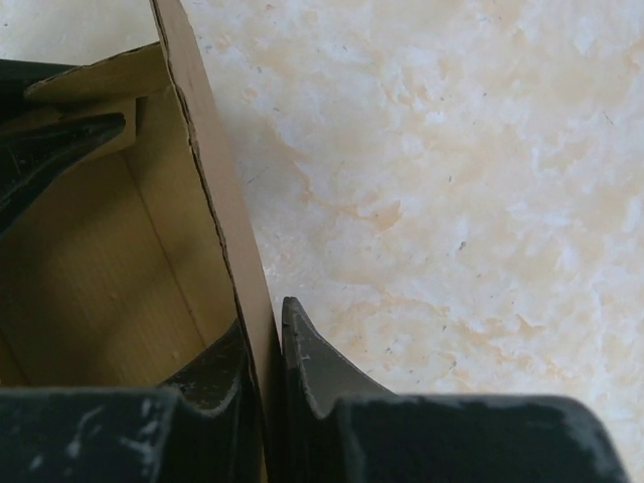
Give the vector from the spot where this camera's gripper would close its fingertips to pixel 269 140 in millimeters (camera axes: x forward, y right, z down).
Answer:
(92, -14, -77)

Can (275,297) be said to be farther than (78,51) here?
Yes

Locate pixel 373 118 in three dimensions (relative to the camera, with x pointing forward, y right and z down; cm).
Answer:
(25.5, 2.9, -7.1)

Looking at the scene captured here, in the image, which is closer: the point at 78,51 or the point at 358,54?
the point at 78,51

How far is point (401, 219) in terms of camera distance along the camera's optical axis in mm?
273

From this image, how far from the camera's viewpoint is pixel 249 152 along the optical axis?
23.8cm

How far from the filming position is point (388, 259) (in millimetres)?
276

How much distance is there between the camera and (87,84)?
13.4cm

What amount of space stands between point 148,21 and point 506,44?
0.21 meters

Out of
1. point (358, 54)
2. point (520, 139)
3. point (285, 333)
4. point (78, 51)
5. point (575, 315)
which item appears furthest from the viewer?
point (575, 315)

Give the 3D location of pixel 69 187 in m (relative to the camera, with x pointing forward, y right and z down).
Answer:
(0.200, -0.122, -0.026)

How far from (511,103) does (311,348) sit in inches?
9.59

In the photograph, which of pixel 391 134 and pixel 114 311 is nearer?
pixel 114 311

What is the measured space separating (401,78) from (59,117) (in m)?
0.18

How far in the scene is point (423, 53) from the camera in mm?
255

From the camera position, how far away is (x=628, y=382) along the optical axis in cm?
35.9

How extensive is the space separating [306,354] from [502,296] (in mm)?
249

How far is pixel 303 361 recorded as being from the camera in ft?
0.29

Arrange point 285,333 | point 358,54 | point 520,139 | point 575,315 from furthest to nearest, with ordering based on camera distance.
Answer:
point 575,315 > point 520,139 > point 358,54 > point 285,333

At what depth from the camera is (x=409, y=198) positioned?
27.2 cm

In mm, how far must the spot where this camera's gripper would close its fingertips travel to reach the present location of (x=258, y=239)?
106

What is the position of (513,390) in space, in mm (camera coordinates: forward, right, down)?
(328, 140, 110)

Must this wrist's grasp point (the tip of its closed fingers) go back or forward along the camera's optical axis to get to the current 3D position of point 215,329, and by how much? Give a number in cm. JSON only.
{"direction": "forward", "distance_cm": 9.9}

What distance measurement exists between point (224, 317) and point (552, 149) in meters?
0.23

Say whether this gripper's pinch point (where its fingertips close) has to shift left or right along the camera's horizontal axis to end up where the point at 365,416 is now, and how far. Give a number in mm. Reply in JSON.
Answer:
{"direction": "right", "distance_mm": 19}

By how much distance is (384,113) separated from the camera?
0.840ft

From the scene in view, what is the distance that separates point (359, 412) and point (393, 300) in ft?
0.84
